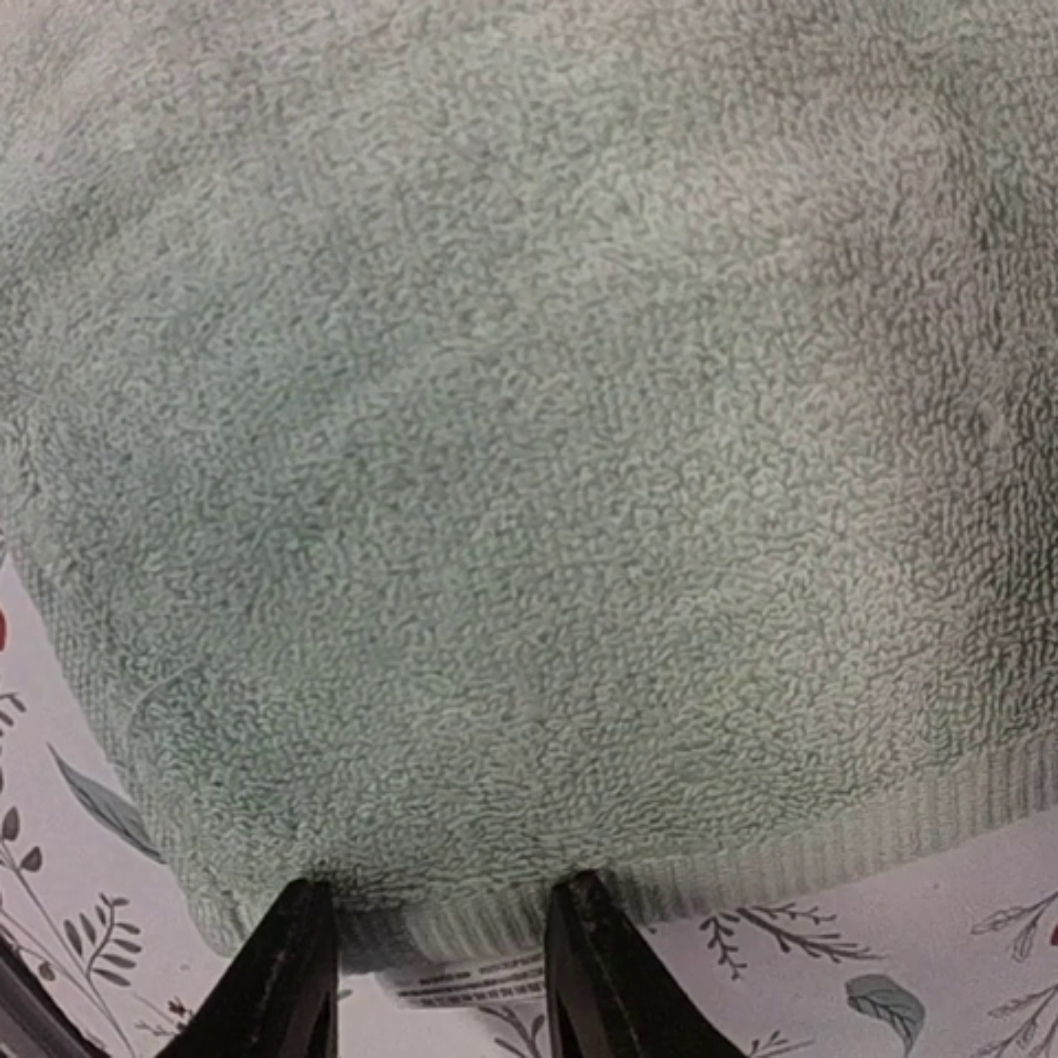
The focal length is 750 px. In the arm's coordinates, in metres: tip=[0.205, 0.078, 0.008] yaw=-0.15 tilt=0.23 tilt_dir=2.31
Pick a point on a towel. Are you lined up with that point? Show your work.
Towel: pixel (552, 435)
Going straight down, the gripper lands at: (443, 900)
Gap right in the image ≈ 0.012 m
Gap up in the image ≈ 0.063 m
Image right, in the arm's axes = (cos(yaw), sin(yaw)) = (cos(-0.15), sin(-0.15)) = (0.989, -0.149)
Image up, in the arm's axes = (-sin(yaw), cos(yaw)) = (0.149, 0.989)
Move = gap right × image right + gap up × image up = 0.012 × (0.989, -0.149) + 0.063 × (0.149, 0.989) = (0.021, 0.061) m
Target = tip + move = (0.205, 0.078) + (0.021, 0.061) = (0.226, 0.139) m
Distance to move = √(0.021² + 0.061²) = 0.065 m
Lined up (within 0.02 m)? 0.065 ≥ 0.02, so no
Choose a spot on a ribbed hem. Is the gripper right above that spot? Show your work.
Ribbed hem: pixel (1008, 783)
Going straight down, the gripper lands at: (443, 900)
Gap right in the image ≈ 0.077 m
Gap up in the image ≈ 0.021 m
Image right, in the arm's axes = (cos(yaw), sin(yaw)) = (cos(-0.15), sin(-0.15)) = (0.989, -0.149)
Image up, in the arm's axes = (-sin(yaw), cos(yaw)) = (0.149, 0.989)
Move = gap right × image right + gap up × image up = 0.077 × (0.989, -0.149) + 0.021 × (0.149, 0.989) = (0.079, 0.009) m
Target = tip + move = (0.205, 0.078) + (0.079, 0.009) = (0.284, 0.087) m
Distance to move = √(0.079² + 0.009²) = 0.080 m
Lined up (within 0.02 m)? 0.080 ≥ 0.02, so no
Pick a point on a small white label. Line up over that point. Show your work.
Small white label: pixel (519, 979)
Going straight down, the gripper lands at: (443, 900)
Gap right in the image ≈ 0.011 m
Gap up in the image ≈ -0.019 m
Image right, in the arm's axes = (cos(yaw), sin(yaw)) = (cos(-0.15), sin(-0.15)) = (0.989, -0.149)
Image up, in the arm's axes = (-sin(yaw), cos(yaw)) = (0.149, 0.989)
Move = gap right × image right + gap up × image up = 0.011 × (0.989, -0.149) + (-0.019) × (0.149, 0.989) = (0.008, -0.020) m
Target = tip + move = (0.205, 0.078) + (0.008, -0.020) = (0.213, 0.058) m
Distance to move = √(0.008² + (-0.020)²) = 0.022 m
Already lined up (within 0.02 m)? 0.022 ≥ 0.02, so no
